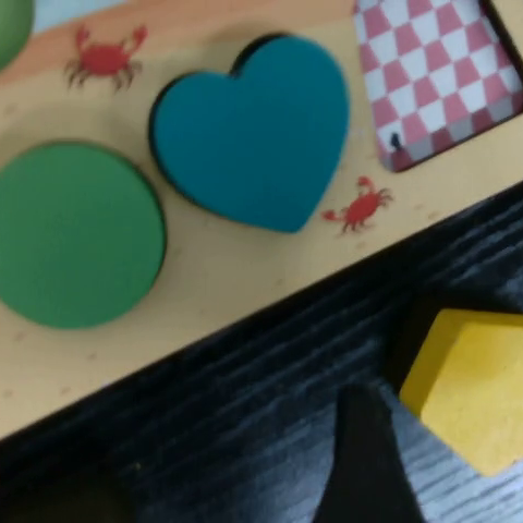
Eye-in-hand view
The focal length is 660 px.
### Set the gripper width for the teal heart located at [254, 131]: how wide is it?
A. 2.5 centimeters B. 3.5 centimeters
B

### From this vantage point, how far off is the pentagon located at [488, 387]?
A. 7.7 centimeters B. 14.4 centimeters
B

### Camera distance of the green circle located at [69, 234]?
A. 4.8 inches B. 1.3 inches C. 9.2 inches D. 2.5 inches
A

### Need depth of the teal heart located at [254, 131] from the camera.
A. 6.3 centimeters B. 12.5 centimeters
B

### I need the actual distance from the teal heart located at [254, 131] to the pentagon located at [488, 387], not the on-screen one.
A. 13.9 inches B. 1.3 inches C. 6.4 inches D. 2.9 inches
D

